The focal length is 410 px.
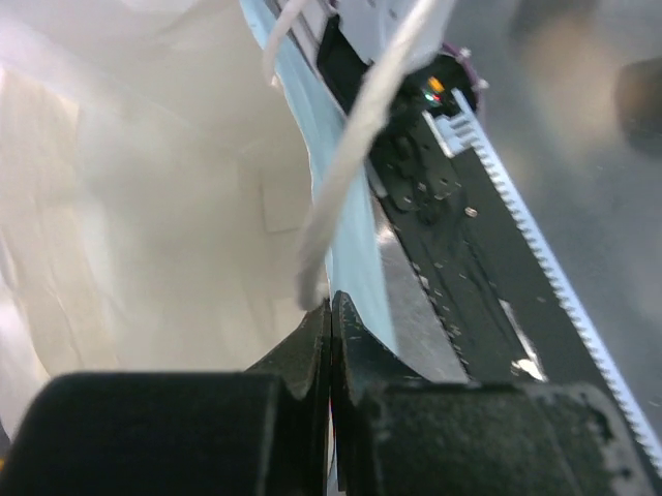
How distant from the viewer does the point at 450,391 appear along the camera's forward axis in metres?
0.034

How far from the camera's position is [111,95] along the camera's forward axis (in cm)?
28.2

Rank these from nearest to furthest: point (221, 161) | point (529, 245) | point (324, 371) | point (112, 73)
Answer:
point (324, 371) → point (112, 73) → point (221, 161) → point (529, 245)

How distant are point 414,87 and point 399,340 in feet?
0.781

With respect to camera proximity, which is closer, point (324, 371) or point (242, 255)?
point (324, 371)

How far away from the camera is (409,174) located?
16.34 inches

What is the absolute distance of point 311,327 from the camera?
0.357 ft

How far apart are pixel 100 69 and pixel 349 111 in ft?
0.571

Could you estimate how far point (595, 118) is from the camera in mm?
413

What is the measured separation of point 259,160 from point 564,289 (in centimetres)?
32.8

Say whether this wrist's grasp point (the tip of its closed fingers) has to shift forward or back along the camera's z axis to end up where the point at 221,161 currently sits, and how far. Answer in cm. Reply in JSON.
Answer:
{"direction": "forward", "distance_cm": 22.8}

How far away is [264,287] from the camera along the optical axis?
1.354 feet

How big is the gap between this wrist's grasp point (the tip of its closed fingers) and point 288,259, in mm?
275

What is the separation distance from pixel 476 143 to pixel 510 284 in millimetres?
150

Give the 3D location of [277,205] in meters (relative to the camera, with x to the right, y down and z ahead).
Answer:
(-0.061, -0.045, 0.414)

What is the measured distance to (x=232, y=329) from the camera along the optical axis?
39.2 cm

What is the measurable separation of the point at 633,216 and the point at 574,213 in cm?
5.7

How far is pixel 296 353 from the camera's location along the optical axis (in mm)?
90

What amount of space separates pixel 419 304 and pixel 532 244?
0.128 meters

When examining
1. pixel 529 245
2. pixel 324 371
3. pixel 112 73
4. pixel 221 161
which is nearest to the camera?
pixel 324 371

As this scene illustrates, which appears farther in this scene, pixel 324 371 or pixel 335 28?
pixel 335 28

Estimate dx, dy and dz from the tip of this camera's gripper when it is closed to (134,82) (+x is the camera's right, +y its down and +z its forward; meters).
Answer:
(-0.139, -0.135, 0.131)

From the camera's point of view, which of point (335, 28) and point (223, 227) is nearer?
point (335, 28)

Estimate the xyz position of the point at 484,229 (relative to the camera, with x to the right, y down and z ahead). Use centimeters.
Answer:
(14.9, -2.0, 41.0)

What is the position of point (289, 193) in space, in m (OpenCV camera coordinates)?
(-0.049, -0.057, 0.414)

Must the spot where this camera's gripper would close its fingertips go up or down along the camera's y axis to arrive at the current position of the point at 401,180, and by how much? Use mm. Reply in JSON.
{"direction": "up", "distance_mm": 90}

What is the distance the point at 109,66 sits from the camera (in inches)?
10.38
